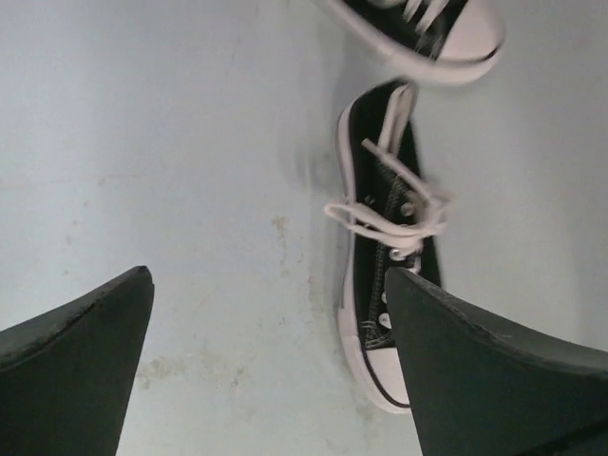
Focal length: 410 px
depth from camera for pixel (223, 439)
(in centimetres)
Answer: 30
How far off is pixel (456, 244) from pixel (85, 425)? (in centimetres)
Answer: 34
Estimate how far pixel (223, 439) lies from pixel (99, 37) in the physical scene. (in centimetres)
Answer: 31
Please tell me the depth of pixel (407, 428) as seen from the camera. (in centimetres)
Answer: 35
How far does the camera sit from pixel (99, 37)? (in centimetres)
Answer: 29
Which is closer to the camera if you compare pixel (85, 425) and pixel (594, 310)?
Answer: pixel (85, 425)
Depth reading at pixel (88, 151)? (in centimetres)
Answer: 28
